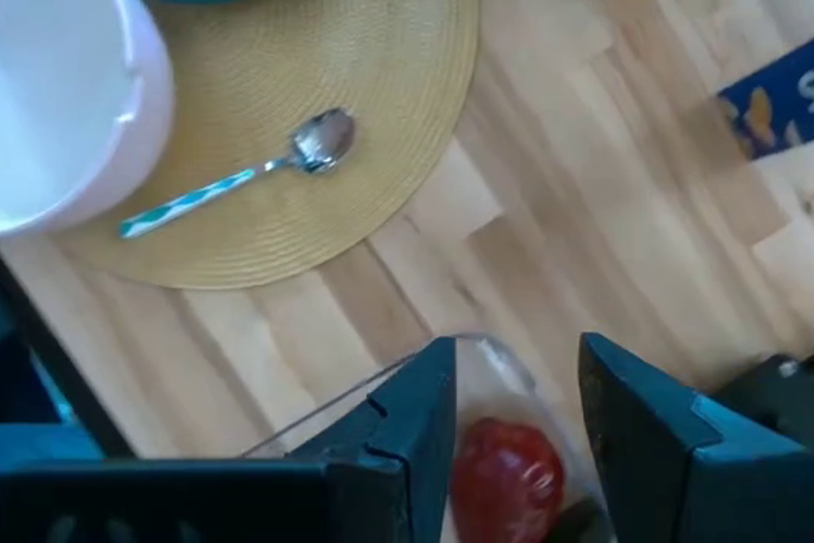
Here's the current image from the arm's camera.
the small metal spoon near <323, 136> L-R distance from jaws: 0.11 meters left.
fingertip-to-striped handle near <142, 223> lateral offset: 0.24 meters left.
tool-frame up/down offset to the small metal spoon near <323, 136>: 0.03 meters up.
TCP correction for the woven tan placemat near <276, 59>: 0.15 meters left, then 0.08 meters up.
